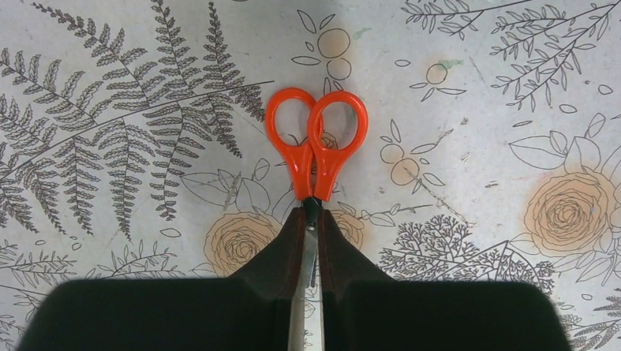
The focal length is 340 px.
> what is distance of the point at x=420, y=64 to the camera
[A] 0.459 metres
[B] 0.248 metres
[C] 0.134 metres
C
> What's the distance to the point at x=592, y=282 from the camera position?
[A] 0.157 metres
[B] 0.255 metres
A
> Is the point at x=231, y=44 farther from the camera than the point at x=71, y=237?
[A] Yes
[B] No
B
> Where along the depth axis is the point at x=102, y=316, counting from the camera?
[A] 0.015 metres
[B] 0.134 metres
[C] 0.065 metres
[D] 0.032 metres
D
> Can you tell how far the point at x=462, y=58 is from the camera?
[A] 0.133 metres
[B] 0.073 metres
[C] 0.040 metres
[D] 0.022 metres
A
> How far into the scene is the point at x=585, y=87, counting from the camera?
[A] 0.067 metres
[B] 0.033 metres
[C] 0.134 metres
C
